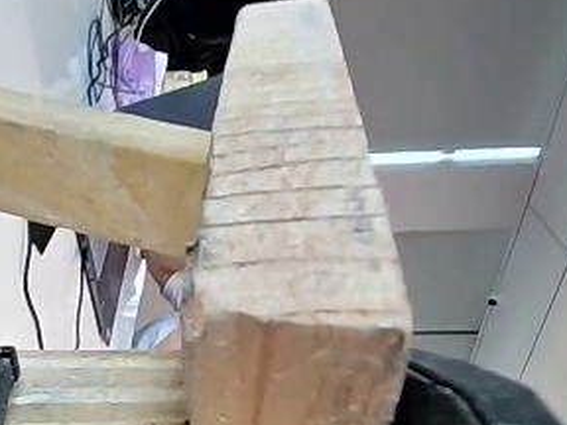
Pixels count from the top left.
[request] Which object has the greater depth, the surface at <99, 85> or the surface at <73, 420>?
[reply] the surface at <99, 85>
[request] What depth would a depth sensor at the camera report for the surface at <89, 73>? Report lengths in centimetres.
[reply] approx. 81.4 centimetres
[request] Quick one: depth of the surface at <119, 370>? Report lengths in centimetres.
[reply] approx. 10.2 centimetres
